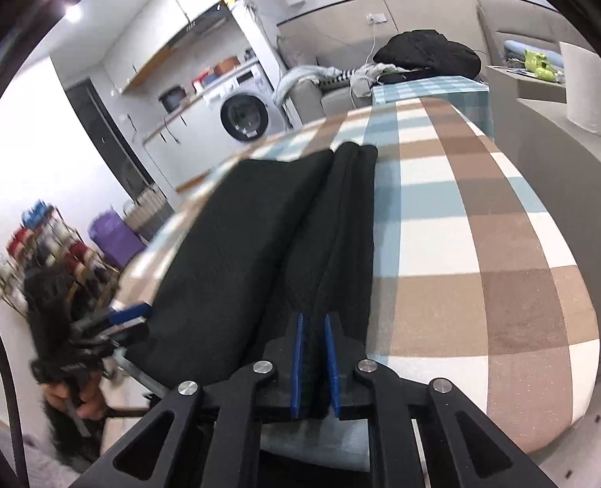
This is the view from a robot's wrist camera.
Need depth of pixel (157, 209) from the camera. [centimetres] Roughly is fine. 158 centimetres
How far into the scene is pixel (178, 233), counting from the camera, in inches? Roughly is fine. 16 inches
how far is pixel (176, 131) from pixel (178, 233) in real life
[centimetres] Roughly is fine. 283 centimetres
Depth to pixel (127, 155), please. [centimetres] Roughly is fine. 259 centimetres
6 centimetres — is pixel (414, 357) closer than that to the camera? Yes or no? No
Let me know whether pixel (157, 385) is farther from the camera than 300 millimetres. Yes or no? No
